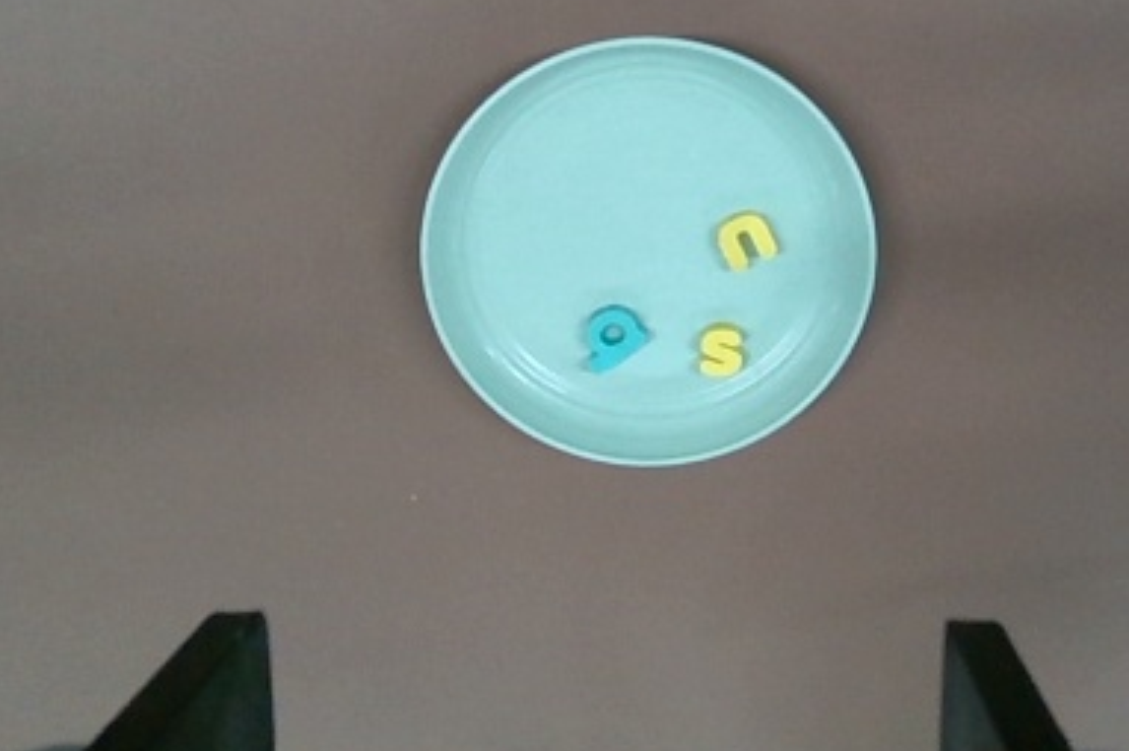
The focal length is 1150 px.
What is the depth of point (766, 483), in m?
0.564
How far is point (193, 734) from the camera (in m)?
0.126
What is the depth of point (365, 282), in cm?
52.5
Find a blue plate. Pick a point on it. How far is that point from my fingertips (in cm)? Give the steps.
Where the fingertips would meet: at (617, 646), depth ≈ 16.4 cm
Blue plate: at (648, 226), depth ≈ 51.7 cm
Forward = object depth - fingertip depth = 51.7 - 16.4 = 35.3 cm
Right of the fingertips ≈ -0.9 cm
Down from the fingertips ≈ -6.1 cm
Total distance = √(forward² + right² + down²) = √(35.3² + (-0.9)² + (-6.1)²) = 35.8 cm
